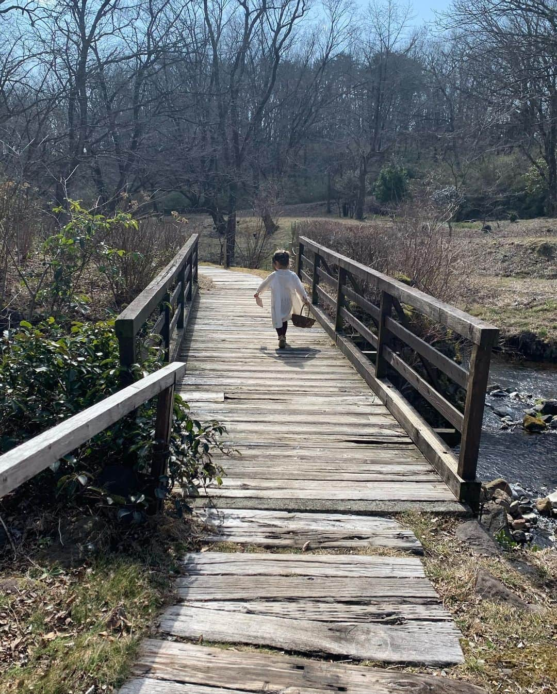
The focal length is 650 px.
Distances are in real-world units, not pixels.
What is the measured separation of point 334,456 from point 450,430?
1.34m

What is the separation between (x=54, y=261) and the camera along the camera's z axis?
7238 millimetres

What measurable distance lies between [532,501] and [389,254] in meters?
6.64

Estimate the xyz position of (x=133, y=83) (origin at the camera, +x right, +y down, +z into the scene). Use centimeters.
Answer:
(-468, -852, 2105)

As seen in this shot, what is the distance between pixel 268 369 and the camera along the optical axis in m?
7.34

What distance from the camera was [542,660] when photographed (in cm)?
249

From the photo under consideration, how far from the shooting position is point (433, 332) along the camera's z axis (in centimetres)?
970

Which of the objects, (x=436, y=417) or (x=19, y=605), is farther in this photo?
(x=436, y=417)

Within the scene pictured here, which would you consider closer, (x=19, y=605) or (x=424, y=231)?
(x=19, y=605)

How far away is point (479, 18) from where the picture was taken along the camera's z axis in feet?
57.6

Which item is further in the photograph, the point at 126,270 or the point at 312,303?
the point at 312,303

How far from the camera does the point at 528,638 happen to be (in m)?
2.63

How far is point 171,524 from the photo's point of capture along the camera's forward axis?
11.2 feet

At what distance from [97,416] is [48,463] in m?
0.47

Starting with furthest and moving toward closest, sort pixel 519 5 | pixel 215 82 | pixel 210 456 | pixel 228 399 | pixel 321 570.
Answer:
pixel 215 82 → pixel 519 5 → pixel 228 399 → pixel 210 456 → pixel 321 570

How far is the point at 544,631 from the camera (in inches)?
106

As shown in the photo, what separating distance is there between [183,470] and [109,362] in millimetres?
799

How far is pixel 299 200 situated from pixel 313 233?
30464 mm

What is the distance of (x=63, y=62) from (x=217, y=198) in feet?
38.7

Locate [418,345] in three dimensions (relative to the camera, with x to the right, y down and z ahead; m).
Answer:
(1.08, -0.01, 5.04)

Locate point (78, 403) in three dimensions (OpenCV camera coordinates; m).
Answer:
(-1.14, 0.32, 3.71)

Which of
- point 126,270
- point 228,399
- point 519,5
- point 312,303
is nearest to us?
point 228,399

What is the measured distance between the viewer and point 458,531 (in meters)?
3.65
